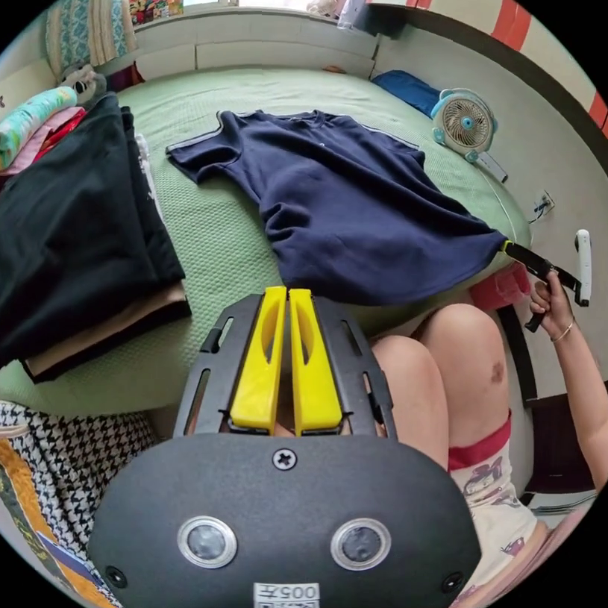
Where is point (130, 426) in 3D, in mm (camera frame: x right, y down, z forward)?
(-495, 359, 411)

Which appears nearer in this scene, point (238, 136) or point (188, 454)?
point (188, 454)

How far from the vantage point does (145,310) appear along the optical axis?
0.751 ft

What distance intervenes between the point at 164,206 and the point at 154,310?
0.220 metres

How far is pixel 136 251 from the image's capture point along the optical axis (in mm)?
186

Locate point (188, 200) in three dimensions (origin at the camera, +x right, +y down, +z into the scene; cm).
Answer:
(-21.6, -19.7, 33.1)

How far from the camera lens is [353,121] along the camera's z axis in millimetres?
502

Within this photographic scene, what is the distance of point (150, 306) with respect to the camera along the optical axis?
0.231 m

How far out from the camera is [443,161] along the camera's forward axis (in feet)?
2.016

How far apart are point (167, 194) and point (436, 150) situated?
1003 millimetres

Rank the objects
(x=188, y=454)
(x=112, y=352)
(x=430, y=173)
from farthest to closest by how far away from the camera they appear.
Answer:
1. (x=430, y=173)
2. (x=112, y=352)
3. (x=188, y=454)

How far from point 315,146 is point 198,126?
365 mm

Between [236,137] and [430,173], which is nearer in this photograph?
[236,137]

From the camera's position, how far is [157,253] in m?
0.226

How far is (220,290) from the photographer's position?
1.014 ft

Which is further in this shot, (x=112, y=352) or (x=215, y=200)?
(x=215, y=200)

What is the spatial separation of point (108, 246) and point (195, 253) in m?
0.154

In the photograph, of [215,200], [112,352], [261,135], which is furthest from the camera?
[261,135]

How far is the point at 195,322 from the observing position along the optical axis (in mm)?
284

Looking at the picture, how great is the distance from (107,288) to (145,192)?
6.47 inches

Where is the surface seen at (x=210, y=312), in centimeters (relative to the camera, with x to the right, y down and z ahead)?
(-14.0, 1.2, 29.5)

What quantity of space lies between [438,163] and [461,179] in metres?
0.117

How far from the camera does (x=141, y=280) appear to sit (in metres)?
0.188
